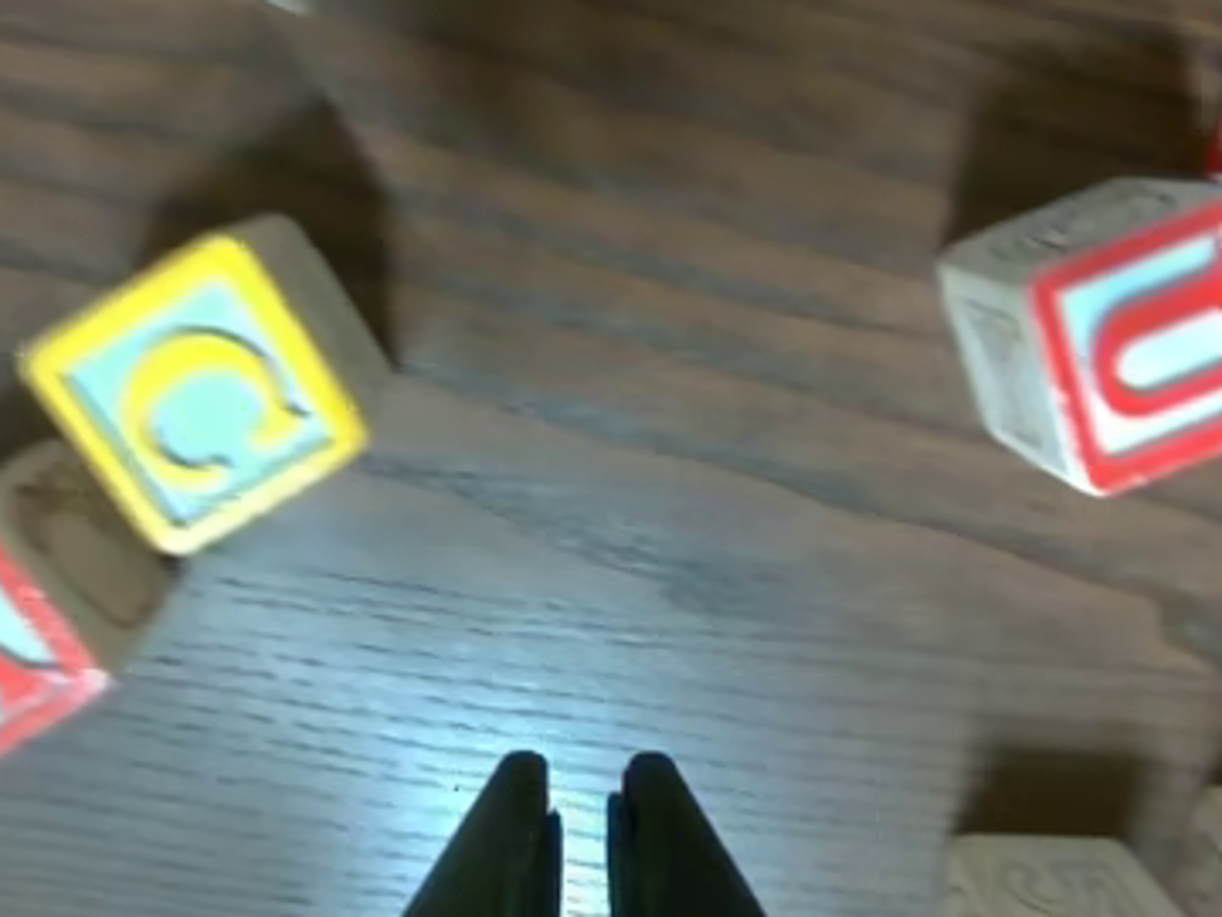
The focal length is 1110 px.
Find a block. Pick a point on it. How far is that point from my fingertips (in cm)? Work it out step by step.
Where the fingertips would meet: at (564, 816), depth: about 9.5 cm
Block: at (1121, 293), depth: about 13.0 cm
Forward = object depth - fingertip depth = 13.0 - 9.5 = 3.5 cm
Right of the fingertips: about 6.5 cm
Down from the fingertips: about -4.9 cm
Total distance = sqrt(forward^2 + right^2 + down^2) = sqrt(3.5^2 + 6.5^2 + (-4.9)^2) = 8.9 cm
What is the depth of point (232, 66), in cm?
14.8
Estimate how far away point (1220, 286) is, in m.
0.130
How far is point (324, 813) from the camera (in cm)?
17.6
